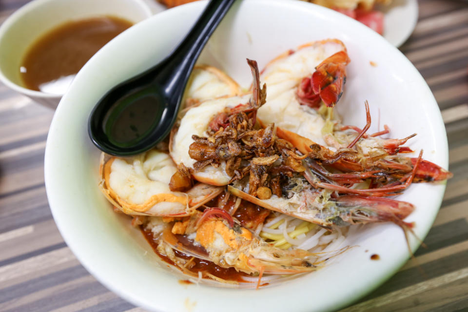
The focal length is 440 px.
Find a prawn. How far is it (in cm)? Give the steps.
Location: (232, 245)
Endpoints: (166, 228), (318, 267)
Apparent size = sqrt((318 - 166)^2 + (267 - 228)^2) = 157 px
Physical size: about 7.3 cm
Depth = focal length * physical size / apparent size = 440 * 7.3 / 157 = 20.5 cm
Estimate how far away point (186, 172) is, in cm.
20.8
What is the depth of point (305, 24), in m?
0.233
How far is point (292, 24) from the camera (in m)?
0.236
